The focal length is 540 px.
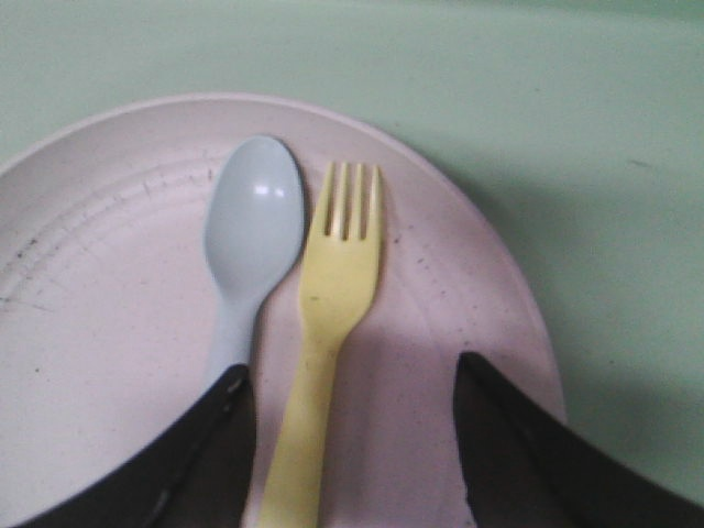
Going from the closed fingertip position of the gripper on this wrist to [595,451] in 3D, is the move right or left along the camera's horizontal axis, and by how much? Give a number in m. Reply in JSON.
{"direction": "right", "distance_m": 0.032}

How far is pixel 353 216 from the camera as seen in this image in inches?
7.15

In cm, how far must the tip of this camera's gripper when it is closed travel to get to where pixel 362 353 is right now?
6.0

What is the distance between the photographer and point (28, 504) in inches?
6.56

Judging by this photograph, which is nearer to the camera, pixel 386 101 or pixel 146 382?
pixel 146 382

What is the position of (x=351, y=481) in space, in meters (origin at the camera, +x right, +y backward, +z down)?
(0.001, -0.167, 0.071)

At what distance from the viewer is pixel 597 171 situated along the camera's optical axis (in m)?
0.190

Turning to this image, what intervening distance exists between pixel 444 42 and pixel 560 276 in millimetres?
96

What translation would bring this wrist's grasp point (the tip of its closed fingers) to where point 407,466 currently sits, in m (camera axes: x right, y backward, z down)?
(0.015, -0.051, 0.035)

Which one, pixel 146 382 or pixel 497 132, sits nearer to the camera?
pixel 146 382

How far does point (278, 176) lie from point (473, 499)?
116 millimetres

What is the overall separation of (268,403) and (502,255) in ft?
0.280

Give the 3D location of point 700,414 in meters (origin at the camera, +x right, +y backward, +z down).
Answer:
(0.109, -0.170, 0.051)

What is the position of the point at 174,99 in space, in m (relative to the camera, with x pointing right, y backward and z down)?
(-0.058, -0.180, -0.050)

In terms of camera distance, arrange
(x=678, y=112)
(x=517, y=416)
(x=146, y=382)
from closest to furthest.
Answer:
(x=517, y=416) < (x=146, y=382) < (x=678, y=112)

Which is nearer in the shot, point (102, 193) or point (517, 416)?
point (517, 416)

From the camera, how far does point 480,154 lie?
0.636ft

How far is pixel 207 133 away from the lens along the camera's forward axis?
18.7 centimetres

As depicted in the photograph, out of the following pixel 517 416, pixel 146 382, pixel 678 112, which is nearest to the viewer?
pixel 517 416

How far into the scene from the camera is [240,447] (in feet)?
0.325

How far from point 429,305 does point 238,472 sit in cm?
9.7

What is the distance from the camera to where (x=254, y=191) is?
0.180m

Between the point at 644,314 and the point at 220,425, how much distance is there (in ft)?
0.484

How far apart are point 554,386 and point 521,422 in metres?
0.072

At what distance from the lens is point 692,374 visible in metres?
0.173

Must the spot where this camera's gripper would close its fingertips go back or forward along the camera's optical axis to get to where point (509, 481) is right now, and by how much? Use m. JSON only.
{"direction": "back", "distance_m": 0.034}

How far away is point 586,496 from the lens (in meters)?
0.065
